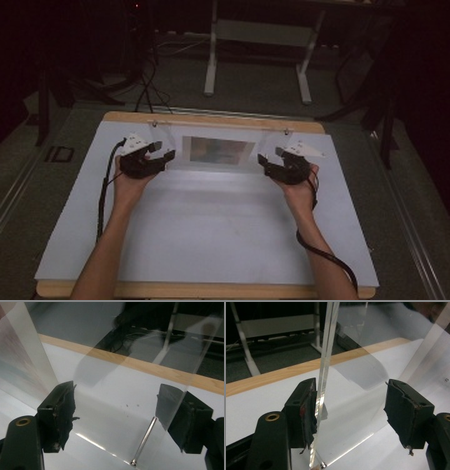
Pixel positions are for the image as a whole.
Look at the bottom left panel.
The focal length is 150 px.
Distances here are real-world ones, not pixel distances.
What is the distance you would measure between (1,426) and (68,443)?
0.110 meters

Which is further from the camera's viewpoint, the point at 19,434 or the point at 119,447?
the point at 119,447

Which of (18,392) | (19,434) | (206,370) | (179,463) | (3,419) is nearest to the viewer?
(19,434)

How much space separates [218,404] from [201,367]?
137.0 cm

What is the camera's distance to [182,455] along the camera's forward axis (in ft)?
0.639

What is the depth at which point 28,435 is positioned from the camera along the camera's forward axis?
57 mm

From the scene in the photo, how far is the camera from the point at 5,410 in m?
0.238

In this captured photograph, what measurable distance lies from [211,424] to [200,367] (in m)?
1.591

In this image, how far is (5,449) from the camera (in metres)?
0.050

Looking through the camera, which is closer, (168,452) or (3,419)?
(168,452)

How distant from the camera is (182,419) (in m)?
0.077

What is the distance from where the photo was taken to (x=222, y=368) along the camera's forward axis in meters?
1.447

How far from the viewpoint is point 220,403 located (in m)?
0.262

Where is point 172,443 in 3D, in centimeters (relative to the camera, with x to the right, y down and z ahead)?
(8.0, 7.6, 20.6)

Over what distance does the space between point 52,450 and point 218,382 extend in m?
0.359

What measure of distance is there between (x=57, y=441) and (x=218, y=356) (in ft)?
6.211

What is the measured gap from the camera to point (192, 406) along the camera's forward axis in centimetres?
7.2

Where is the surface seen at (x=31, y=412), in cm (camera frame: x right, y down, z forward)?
(-13.0, 4.3, 23.7)

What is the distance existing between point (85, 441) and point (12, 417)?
0.411 ft

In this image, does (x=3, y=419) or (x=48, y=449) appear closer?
(x=48, y=449)

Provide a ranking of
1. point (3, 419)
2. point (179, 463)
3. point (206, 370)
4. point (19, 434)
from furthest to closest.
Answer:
point (206, 370) > point (3, 419) > point (179, 463) > point (19, 434)

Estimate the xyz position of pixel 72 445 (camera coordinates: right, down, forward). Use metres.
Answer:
(-0.053, 0.079, 0.199)

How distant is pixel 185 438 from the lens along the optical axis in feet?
0.246
